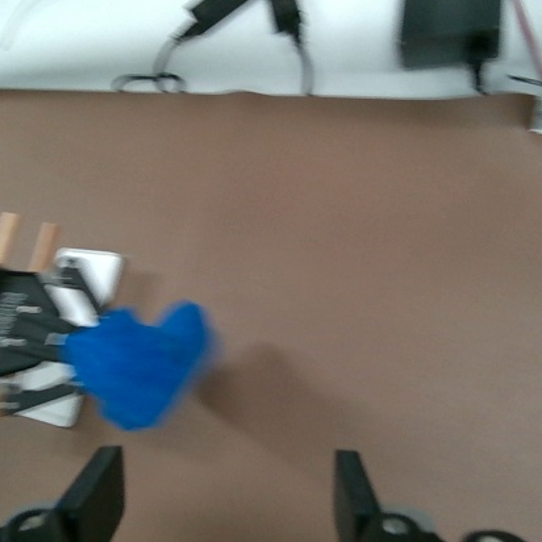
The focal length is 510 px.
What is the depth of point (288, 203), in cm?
65.8
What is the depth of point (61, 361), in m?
0.386
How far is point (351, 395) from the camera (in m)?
0.548
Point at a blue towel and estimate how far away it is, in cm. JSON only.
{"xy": [137, 366], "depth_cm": 34.3}
